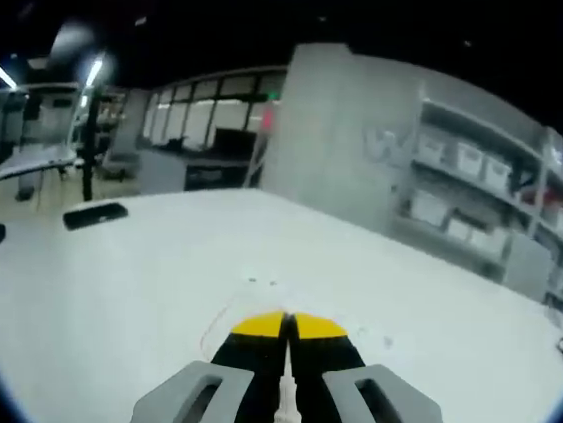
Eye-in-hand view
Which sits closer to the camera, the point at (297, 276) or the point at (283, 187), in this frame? point at (297, 276)
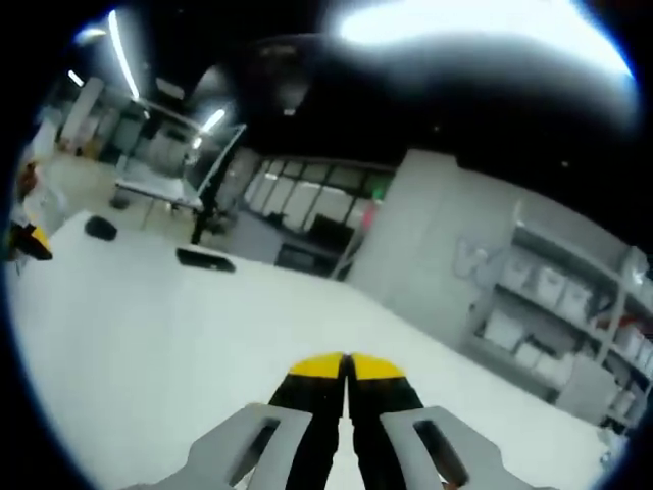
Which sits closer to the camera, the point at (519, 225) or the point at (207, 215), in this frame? point at (207, 215)
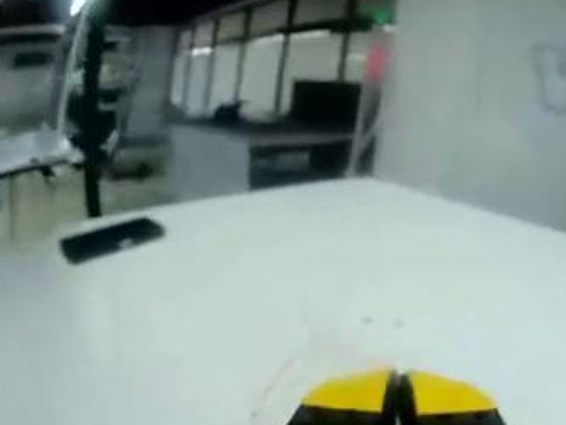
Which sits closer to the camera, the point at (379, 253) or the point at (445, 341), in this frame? point at (445, 341)
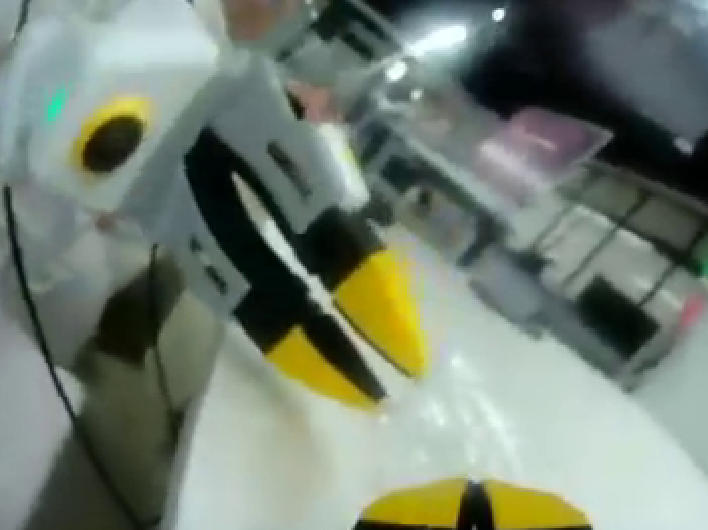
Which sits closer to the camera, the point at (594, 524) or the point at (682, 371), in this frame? point at (594, 524)
